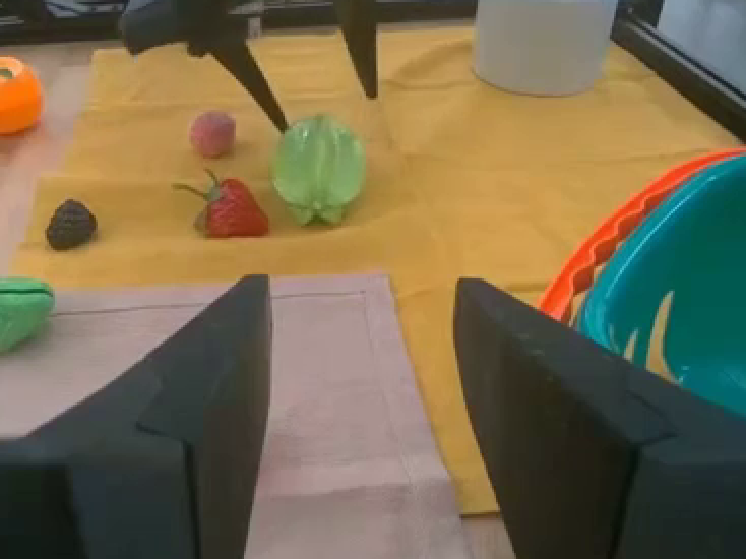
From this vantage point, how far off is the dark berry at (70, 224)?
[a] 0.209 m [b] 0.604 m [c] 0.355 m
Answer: [c]
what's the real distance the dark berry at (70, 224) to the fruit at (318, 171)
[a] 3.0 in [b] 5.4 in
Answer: [b]
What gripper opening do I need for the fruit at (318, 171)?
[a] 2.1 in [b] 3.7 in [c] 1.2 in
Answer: [a]
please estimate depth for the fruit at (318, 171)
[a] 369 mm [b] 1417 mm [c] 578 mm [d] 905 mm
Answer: [a]
